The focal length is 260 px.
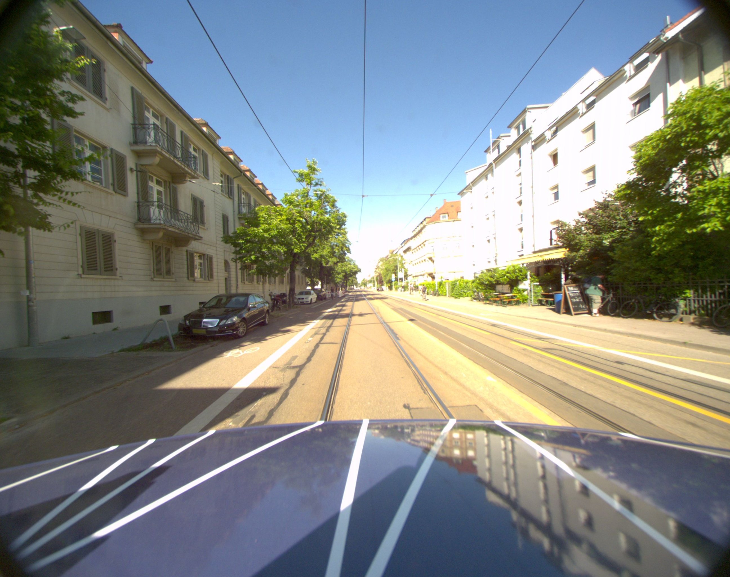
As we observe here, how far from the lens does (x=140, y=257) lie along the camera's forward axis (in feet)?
36.7

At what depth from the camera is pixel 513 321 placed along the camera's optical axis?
38.6ft

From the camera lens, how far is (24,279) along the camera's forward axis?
23.6 ft

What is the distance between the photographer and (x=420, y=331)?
9.15 meters

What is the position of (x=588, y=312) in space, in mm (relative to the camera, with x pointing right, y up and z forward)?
(9701, -929, 11198)

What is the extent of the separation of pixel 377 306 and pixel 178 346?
14.8 metres

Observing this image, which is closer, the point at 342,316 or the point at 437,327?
the point at 437,327

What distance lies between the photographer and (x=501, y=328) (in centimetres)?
950

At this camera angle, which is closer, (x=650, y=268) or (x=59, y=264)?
(x=59, y=264)

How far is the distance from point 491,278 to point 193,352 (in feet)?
62.9

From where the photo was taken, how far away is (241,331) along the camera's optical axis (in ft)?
28.4

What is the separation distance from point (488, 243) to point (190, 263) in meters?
31.2

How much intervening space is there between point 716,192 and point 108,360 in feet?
49.2

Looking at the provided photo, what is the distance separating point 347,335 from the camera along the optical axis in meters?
9.00

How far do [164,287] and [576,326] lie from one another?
1809 centimetres

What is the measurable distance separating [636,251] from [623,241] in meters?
3.32

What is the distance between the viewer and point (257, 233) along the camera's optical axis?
13.3m

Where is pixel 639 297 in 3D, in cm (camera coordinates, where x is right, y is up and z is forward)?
(1051, -25, 987)

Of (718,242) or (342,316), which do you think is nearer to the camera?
(718,242)

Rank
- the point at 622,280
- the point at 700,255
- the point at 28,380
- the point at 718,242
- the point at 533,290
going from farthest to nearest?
the point at 533,290
the point at 622,280
the point at 700,255
the point at 718,242
the point at 28,380

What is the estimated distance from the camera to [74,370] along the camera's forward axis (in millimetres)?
5670

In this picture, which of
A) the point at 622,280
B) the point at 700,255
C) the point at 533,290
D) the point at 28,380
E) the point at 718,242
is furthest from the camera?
the point at 533,290

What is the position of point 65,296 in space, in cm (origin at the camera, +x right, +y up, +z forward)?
(-974, -15, 828)
